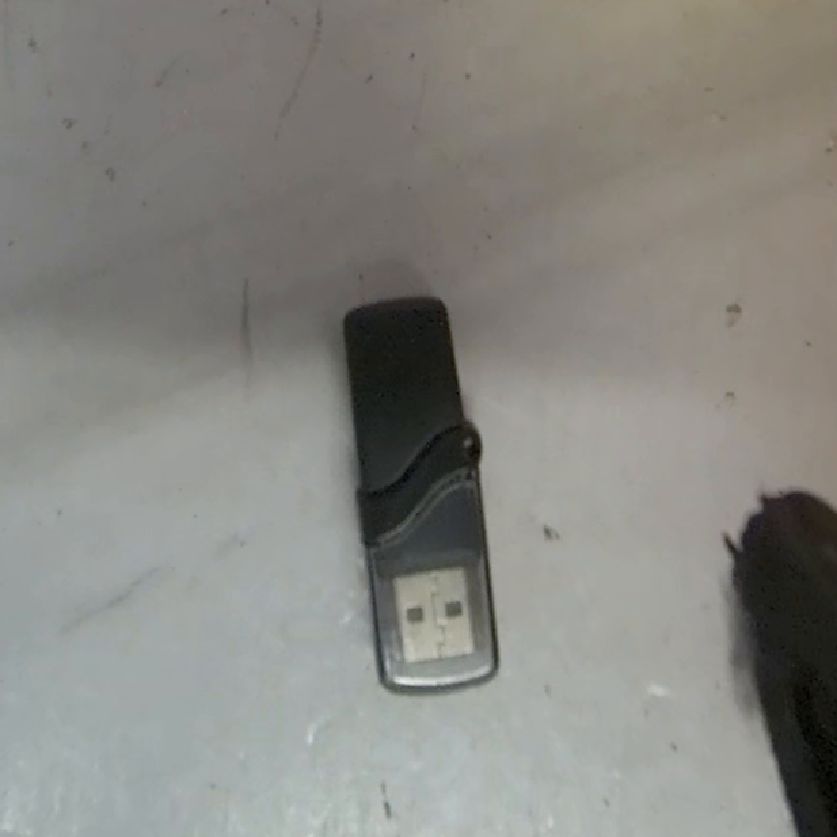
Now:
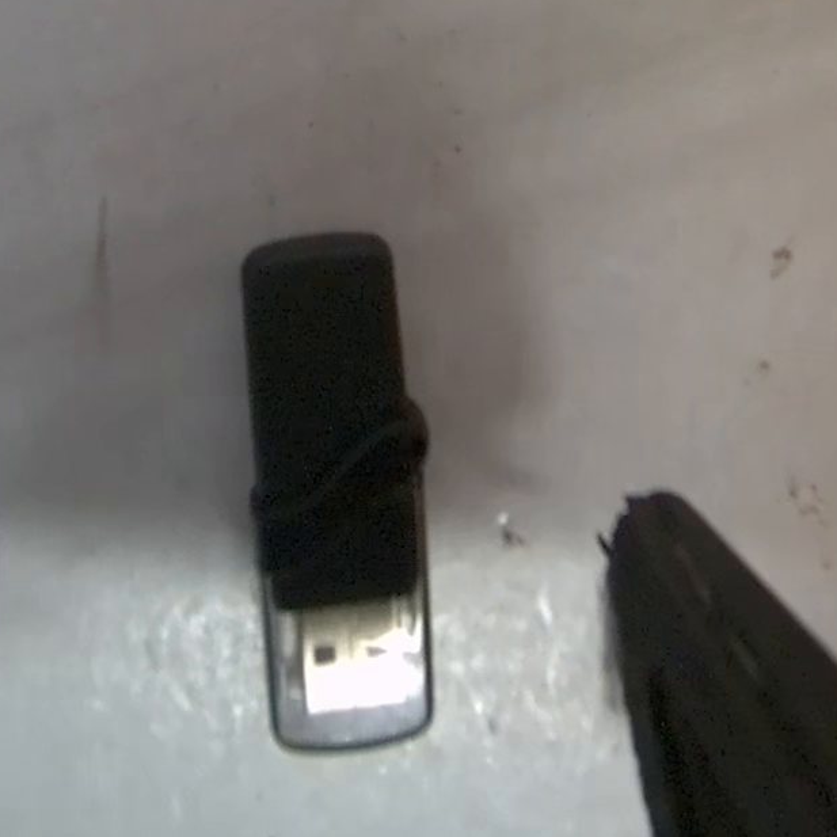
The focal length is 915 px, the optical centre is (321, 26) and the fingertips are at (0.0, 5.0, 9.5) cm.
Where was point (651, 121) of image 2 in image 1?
[626, 213]
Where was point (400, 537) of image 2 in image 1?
[461, 522]
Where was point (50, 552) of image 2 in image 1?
[212, 544]
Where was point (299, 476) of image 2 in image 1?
[384, 474]
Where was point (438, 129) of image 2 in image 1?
[475, 223]
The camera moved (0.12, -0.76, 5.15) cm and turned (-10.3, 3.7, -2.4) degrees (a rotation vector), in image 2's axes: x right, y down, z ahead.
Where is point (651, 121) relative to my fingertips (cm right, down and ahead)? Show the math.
Same point in image 1: (626, 213)
Lens distortion: small
Corrected for the turn = (626, 213) rotated by (10.3, -3.7, 2.4) degrees = (552, 55)
Shift in x = 552 - 651 = -99 px
Pixels from centre = 552 - 321 = 231 px
Depth = (focal length * move right - pixels from centre * move ahead) / shift = (915 * 0.12 - 231 * 5.15) / (-99) = (109.8 - 1189.65) / (-99) = -1079.85 / (-99) = 10.9 cm
Right of the camera = (x - centre x) * depth / focal length = (651 - 321) * 10.9 / 915 = 3.9 cm
Down from the camera = (y - centre y) * depth / focal length = (121 - 26) * 10.9 / 915 = 1.1 cm
Offset = (right, down, depth) - fingertips = (3.9, 1.1, 10.9) - (0.0, 5.0, 9.5) = (3.9, -3.9, 1.4) cm
If I closed now, would that point be between the fingertips? no
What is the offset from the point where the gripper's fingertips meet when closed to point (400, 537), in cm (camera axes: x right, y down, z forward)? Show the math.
Same point in image 1: (461, 522)
Lens distortion: small
Corrected for the turn = (461, 522) rotated by (10.3, -3.7, 2.4) degrees = (377, 327)
Shift in y = 327 - 537 = -210 px
Pixels from centre = 327 - 26 = 301 px
Depth = (focal length * move down - pixels from centre * move ahead) / shift = (915 * (-0.76) - 301 * 5.15) / (-210) = (-695.4 - 1550.15) / (-210) = -2245.55 / (-210) = 10.7 cm
Right of the camera ≈ 0.9 cm
Down from the camera ≈ 5.6 cm
Offset = (right, down, depth) - fingertips = (0.9, 5.6, 10.7) - (0.0, 5.0, 9.5) = (0.9, 0.6, 1.2) cm
If I closed now, would that point be between the fingertips? maybe
